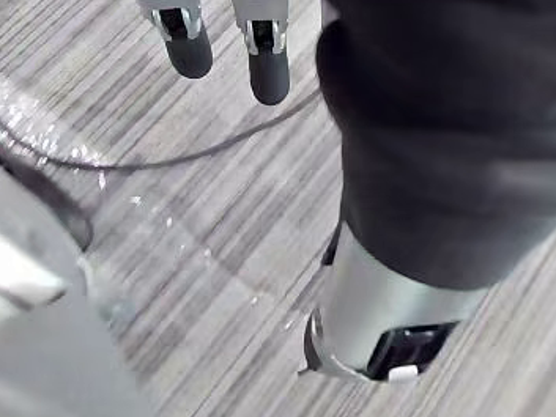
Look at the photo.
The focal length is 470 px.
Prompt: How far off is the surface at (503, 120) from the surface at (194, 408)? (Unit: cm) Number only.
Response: 67.1

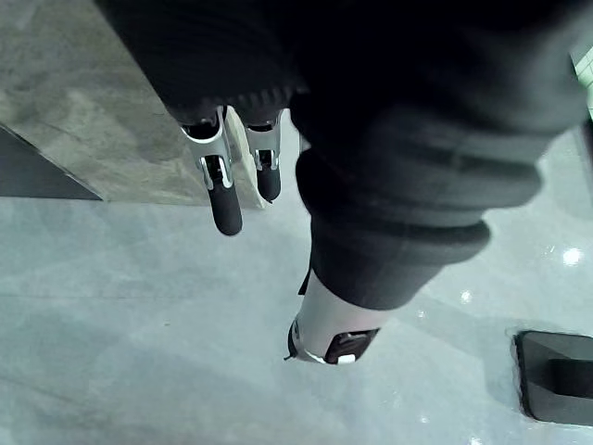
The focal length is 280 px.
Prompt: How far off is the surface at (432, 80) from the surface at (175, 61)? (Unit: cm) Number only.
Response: 5.9

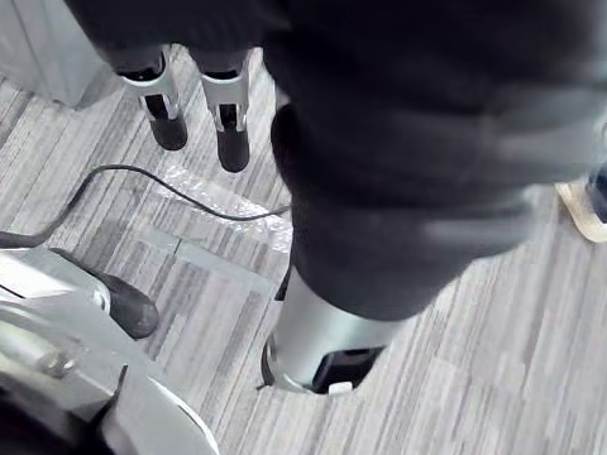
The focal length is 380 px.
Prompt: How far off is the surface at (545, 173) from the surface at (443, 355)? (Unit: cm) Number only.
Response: 88.4

